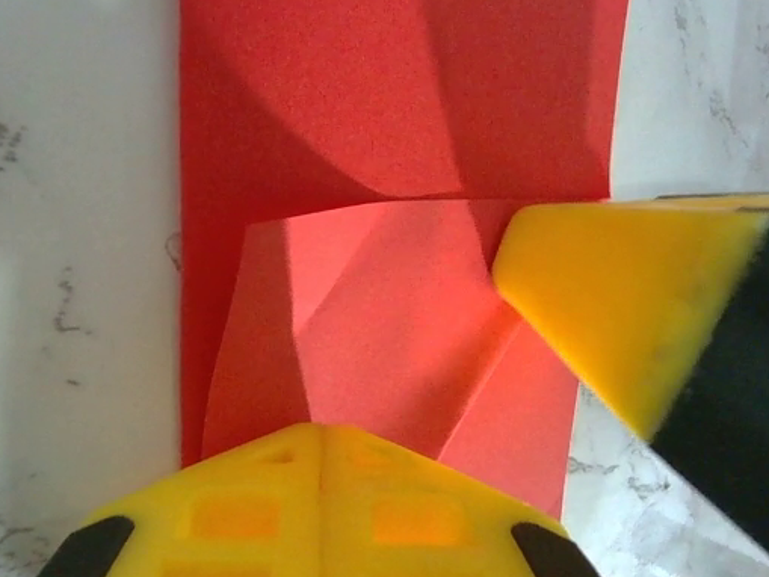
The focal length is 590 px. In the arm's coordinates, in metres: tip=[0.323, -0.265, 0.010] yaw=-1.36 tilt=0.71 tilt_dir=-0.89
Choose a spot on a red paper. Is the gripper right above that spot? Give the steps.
Red paper: at (372, 56)
Going straight down, the gripper lands at: (321, 458)
Gap right in the picture ≈ 0.008 m
Gap up in the picture ≈ 0.062 m
Picture right, in the arm's axes = (cos(yaw), sin(yaw)) = (cos(-1.36), sin(-1.36)) = (0.209, -0.978)
Picture up, in the arm's axes = (-sin(yaw), cos(yaw)) = (0.978, 0.209)
Move = gap right * picture right + gap up * picture up = 0.008 * (0.209, -0.978) + 0.062 * (0.978, 0.209) = (0.062, 0.005) m
New position = tip + move = (0.323, -0.265) + (0.062, 0.005) = (0.385, -0.260) m
Distance to move = sqrt(0.062^2 + 0.005^2) = 0.062 m
Lined up (within 0.02 m)? 0.062 >= 0.02, so no
